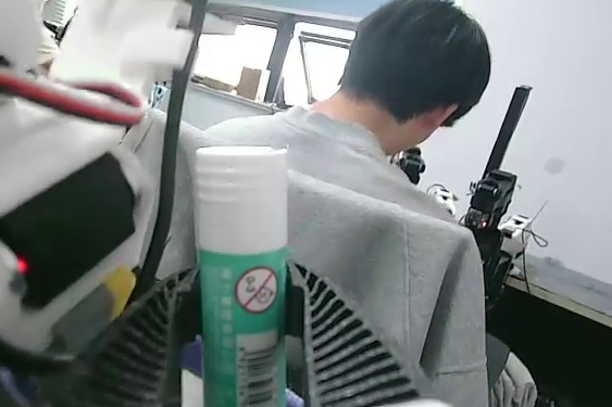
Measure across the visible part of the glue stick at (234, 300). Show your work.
Physical size ≈ 2.1 cm
Edges: (201, 300), (284, 300)
Apparent size = 284 - 201 = 83 px
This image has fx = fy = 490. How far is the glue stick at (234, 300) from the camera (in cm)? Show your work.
Distance = focal length · physical size / apparent size = 490 · 2.1 / 83 = 12.4 cm
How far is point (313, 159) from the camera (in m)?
0.56
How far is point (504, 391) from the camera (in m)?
0.78
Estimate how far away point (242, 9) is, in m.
2.04
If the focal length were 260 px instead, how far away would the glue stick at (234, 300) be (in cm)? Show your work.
Distance = focal length · physical size / apparent size = 260 · 2.1 / 83 = 6.6 cm
